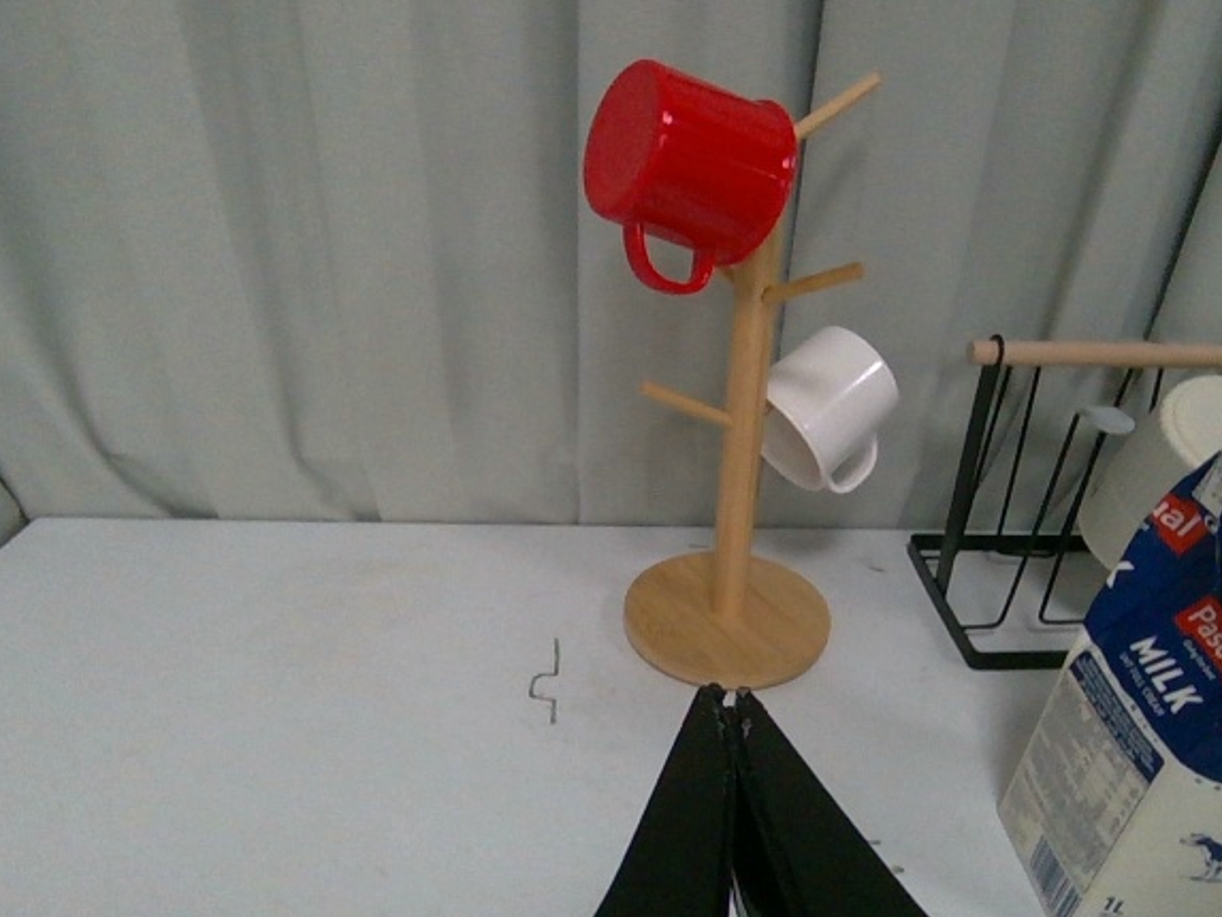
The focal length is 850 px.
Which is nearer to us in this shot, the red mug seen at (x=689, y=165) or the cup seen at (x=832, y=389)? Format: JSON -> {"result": "red mug"}
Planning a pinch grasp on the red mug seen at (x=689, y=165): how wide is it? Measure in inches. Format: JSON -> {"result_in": 3.4}
